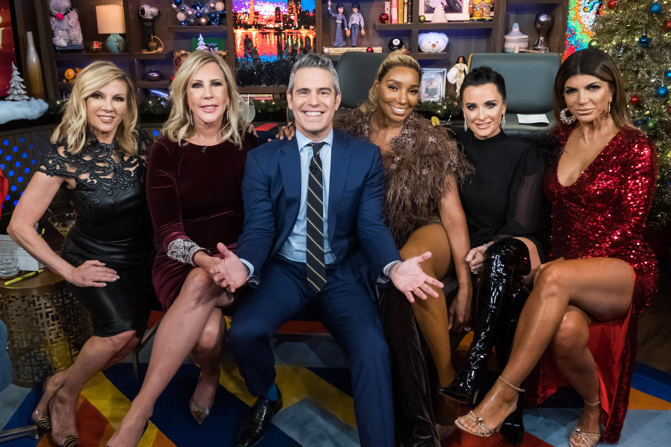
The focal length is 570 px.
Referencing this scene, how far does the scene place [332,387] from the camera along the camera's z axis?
2271mm

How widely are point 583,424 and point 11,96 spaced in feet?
16.0

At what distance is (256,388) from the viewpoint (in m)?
1.91

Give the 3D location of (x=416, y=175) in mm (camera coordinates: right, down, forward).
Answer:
(300, -176, 2084)

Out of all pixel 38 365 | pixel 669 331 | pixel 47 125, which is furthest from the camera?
pixel 47 125

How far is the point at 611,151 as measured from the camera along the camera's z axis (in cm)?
193

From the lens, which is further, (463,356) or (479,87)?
(463,356)

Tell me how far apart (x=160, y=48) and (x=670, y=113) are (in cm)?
472

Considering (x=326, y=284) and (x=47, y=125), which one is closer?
(x=326, y=284)

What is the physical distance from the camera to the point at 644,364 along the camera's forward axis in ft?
8.08

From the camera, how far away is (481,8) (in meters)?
5.40

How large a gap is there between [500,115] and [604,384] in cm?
103

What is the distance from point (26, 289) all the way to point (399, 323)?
140 cm

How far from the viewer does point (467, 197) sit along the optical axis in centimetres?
214

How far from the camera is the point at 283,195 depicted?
1967 mm

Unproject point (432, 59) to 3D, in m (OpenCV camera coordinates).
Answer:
(0.99, -1.68, 5.81)

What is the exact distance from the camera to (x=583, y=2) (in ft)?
18.4

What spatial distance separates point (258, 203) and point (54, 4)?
4.86m

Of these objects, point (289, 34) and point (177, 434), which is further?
point (289, 34)

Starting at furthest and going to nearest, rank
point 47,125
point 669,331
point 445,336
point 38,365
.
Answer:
1. point 47,125
2. point 669,331
3. point 38,365
4. point 445,336

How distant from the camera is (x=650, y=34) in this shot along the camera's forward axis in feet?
12.9

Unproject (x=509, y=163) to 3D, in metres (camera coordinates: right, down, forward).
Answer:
(0.65, -0.23, 2.11)

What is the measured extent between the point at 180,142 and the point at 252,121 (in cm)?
250
